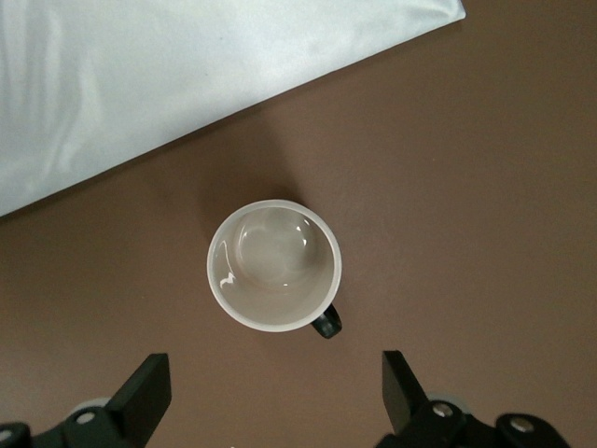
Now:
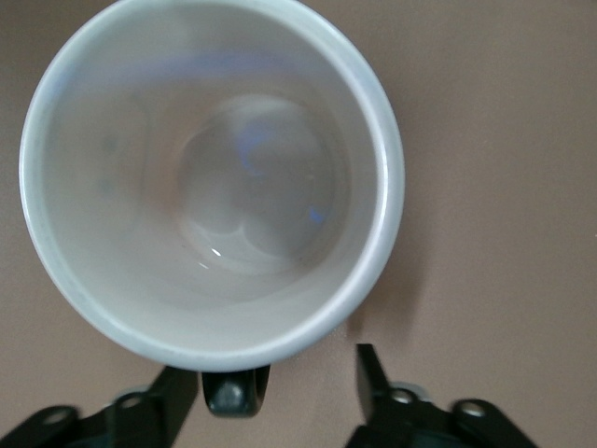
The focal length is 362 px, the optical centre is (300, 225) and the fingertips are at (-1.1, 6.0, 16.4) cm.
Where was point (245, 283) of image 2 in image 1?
[305, 287]
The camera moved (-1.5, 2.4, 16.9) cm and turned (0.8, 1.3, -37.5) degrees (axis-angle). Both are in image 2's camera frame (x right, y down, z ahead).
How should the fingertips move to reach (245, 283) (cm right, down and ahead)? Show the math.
Same point in image 1: (305, 287)
Lens distortion: small
Without the rotation = (305, 287) rotated by (-0.8, -1.3, 37.5) degrees = (257, 280)
Shift in x = 257 − 245 = 12 px
Pixels from centre = 257 − 300 = -43 px
Depth = (focal length × move right − pixels from centre × move ahead) / shift = (362 × (-1.5) − (-43) × 16.9) / 12 = (-543 − (-726.7)) / 12 = 183.7 / 12 = 15.3 cm
Right of the camera = (x − centre x) × depth / focal length = (245 − 300) × 15.3 / 362 = -2.3 cm
Down from the camera = (y − centre y) × depth / focal length = (283 − 225) × 15.3 / 362 = 2.5 cm
From the fingertips = (right, down, depth) − fingertips = (-2.3, 2.5, 15.3) − (-1.1, 6.0, 16.4) = (-1.2, -3.5, -1.1) cm
Between the fingers? no
